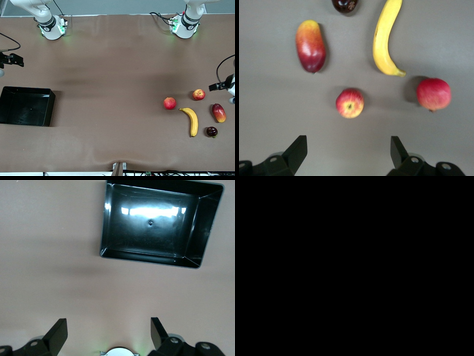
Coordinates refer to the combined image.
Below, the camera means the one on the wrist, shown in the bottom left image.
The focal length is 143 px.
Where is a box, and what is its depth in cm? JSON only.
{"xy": [161, 222], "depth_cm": 50.2}
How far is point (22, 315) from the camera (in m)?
0.621
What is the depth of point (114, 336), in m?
0.652
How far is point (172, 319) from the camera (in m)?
0.624
